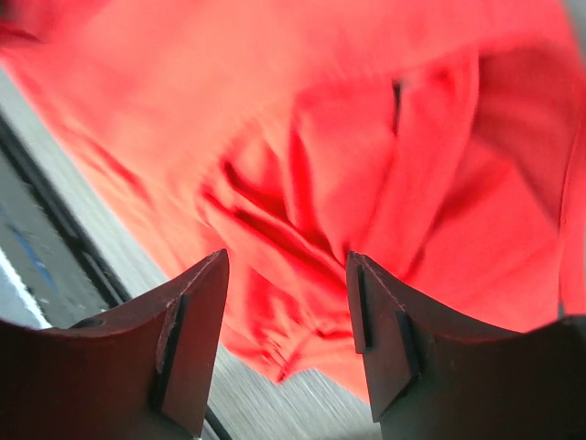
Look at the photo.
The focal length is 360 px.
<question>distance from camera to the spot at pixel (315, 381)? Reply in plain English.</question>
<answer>Looks like 0.275 m.</answer>
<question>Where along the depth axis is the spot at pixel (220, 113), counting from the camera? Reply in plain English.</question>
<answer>That's 0.214 m.</answer>
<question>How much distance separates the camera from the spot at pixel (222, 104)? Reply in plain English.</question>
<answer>It's roughly 0.213 m from the lens.</answer>
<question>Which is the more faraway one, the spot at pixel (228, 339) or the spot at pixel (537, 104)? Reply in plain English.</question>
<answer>The spot at pixel (228, 339) lies farther out.</answer>
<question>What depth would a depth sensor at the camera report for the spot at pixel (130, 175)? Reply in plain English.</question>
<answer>The spot at pixel (130, 175) sits about 0.280 m away.</answer>
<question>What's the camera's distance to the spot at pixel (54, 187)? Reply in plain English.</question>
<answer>Its depth is about 0.362 m.</answer>
